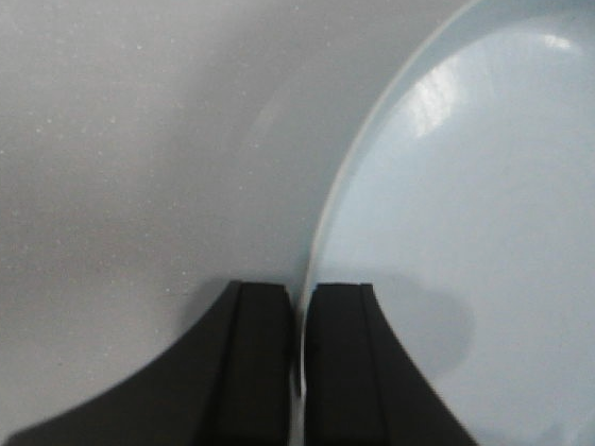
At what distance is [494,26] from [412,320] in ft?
0.303

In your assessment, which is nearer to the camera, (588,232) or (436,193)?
(436,193)

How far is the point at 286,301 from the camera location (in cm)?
10.5

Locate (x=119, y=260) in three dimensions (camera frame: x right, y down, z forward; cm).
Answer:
(-5.1, 1.1, 15.1)

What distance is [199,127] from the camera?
150 mm

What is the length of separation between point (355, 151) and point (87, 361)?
98 millimetres

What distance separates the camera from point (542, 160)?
0.171m

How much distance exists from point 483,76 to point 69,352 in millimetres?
145

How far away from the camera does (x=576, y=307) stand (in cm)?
19.4

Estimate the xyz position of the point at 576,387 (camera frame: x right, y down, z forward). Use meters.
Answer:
(0.107, 0.063, 0.202)

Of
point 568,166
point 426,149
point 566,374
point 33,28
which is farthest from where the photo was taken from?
point 566,374

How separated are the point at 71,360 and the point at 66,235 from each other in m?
0.037

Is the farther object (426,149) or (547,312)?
(547,312)

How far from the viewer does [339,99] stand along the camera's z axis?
6.26 inches

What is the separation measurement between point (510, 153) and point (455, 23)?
46 millimetres

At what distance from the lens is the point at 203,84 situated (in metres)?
0.148

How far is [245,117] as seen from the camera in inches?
6.02

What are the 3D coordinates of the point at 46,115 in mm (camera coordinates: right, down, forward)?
(-66, -28, 139)

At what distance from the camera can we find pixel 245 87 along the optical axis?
0.496 ft

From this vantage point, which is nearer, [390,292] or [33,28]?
[33,28]

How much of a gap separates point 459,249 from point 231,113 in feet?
0.275

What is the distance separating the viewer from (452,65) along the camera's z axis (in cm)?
15.0

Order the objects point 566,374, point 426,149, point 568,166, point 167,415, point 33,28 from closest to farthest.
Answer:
point 167,415 < point 33,28 < point 426,149 < point 568,166 < point 566,374
